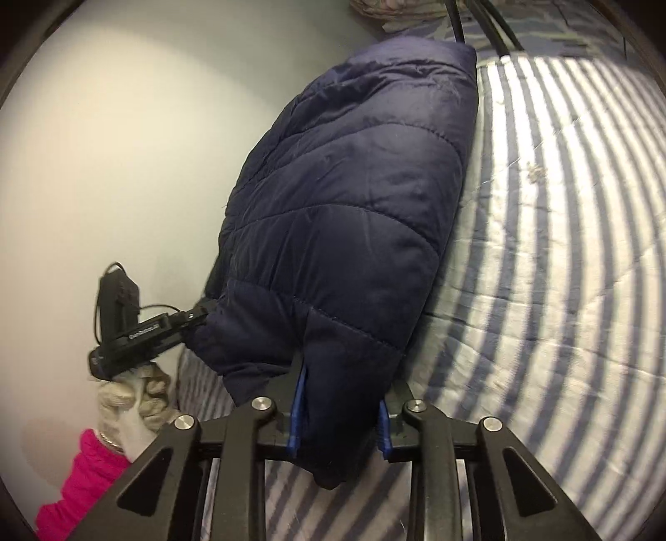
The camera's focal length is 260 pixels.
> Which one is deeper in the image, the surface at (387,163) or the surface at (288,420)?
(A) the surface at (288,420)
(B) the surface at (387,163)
(B) the surface at (387,163)
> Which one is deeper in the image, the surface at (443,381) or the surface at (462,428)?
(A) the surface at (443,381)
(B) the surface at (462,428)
(A) the surface at (443,381)
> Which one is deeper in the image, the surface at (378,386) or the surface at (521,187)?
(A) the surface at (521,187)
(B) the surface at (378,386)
(A) the surface at (521,187)
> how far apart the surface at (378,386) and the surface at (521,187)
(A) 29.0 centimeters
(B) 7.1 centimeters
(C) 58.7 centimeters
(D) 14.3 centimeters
(D) 14.3 centimeters
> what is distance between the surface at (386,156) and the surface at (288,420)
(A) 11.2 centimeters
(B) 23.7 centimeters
(A) 11.2 centimeters
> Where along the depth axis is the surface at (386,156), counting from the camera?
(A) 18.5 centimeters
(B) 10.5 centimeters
(B) 10.5 centimeters
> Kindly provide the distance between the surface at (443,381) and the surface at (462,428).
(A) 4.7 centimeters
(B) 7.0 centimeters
(A) 4.7 centimeters
